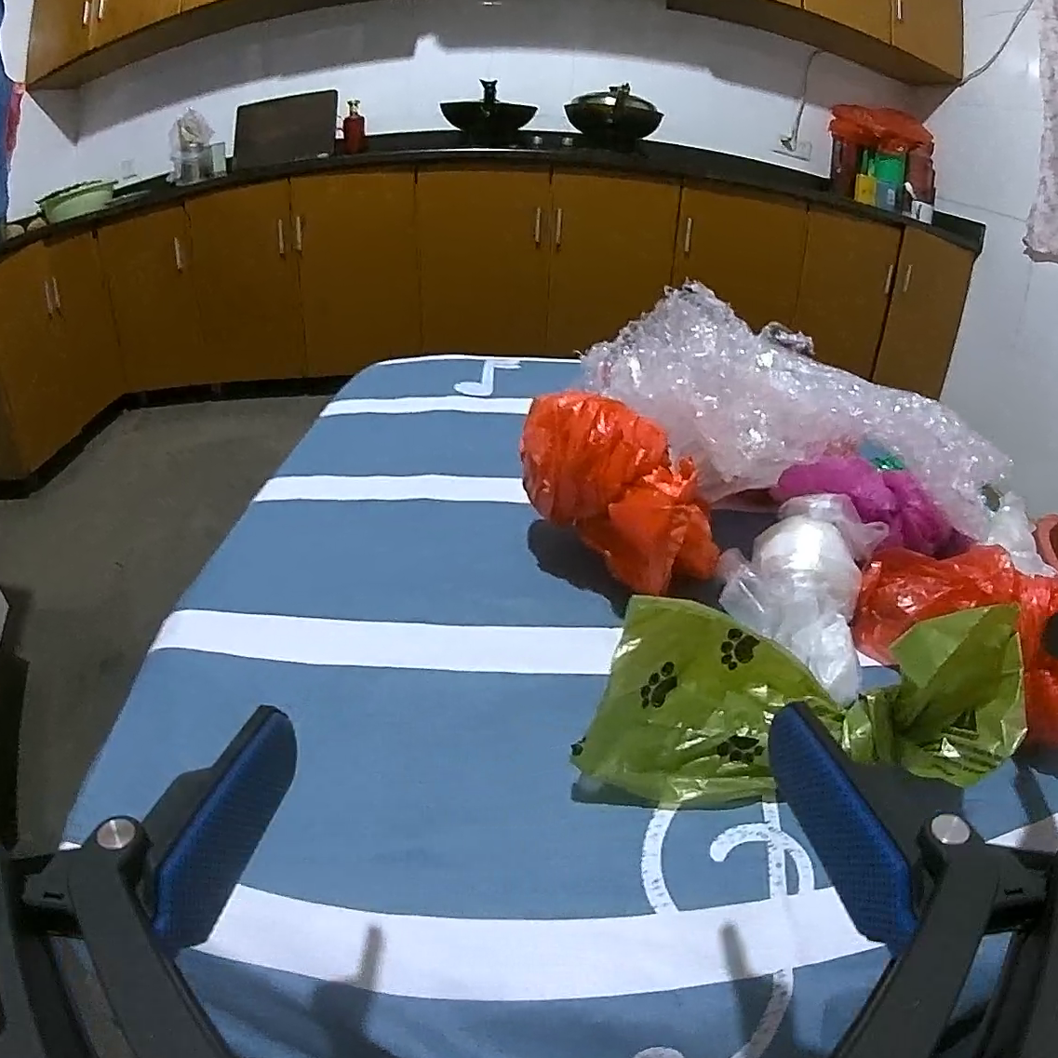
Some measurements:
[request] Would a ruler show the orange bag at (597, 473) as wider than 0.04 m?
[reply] Yes.
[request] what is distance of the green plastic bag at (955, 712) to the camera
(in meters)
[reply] ~0.15 m.
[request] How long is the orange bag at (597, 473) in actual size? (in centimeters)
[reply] ~11 cm.
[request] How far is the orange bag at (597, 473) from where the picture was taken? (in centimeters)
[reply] ~24 cm.
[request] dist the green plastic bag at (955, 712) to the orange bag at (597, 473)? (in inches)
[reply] ~7 in.
